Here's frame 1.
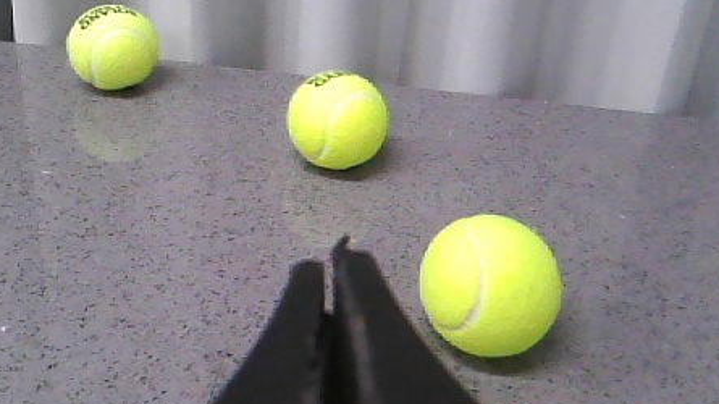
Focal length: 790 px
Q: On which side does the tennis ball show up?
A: Right.
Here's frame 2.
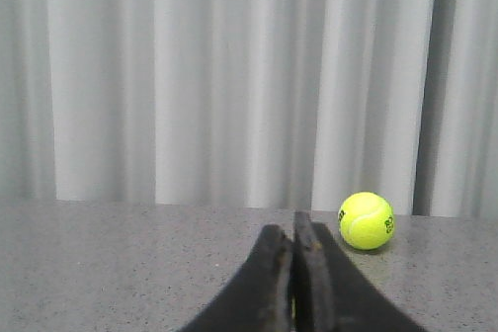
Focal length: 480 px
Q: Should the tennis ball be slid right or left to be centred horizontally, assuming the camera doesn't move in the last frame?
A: Left.
